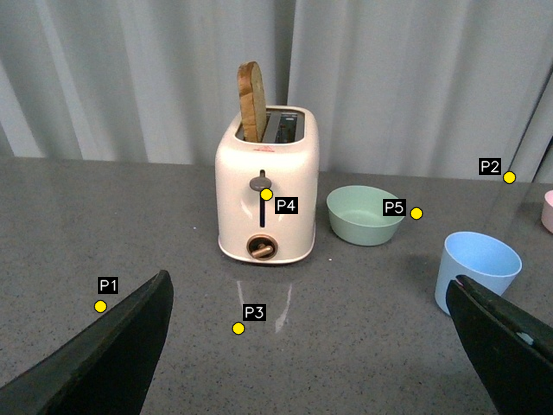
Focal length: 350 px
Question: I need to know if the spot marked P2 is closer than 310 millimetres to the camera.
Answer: No

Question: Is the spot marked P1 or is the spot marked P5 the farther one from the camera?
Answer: The spot marked P5

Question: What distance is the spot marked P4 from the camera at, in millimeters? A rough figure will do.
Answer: About 394 millimetres

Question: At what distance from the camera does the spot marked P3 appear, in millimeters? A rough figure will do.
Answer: About 382 millimetres

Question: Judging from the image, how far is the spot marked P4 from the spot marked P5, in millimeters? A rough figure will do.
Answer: About 333 millimetres

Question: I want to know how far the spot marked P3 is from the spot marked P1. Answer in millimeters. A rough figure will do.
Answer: About 169 millimetres

